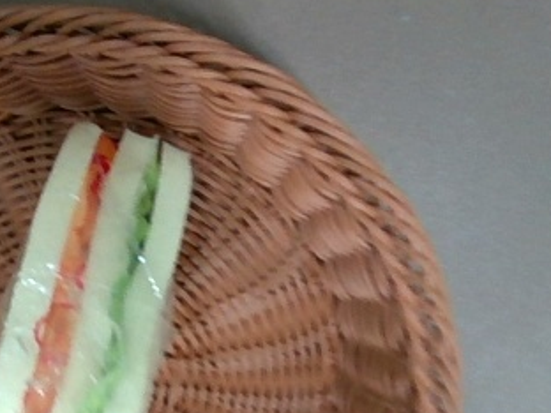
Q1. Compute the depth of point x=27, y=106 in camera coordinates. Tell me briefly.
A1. The depth of point x=27, y=106 is 26.1 centimetres.

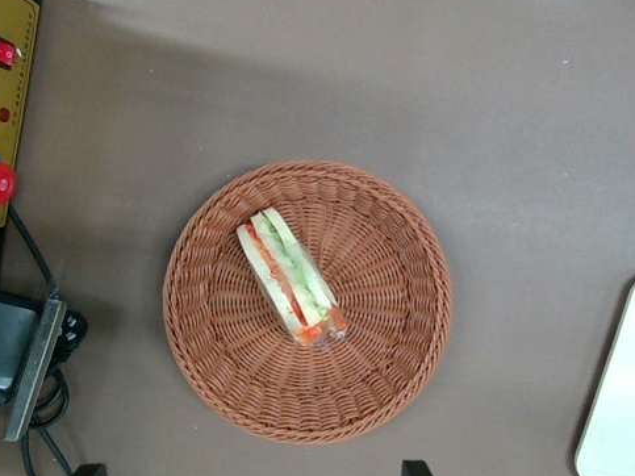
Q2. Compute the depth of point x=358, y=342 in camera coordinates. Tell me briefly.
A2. The depth of point x=358, y=342 is 56.1 centimetres.

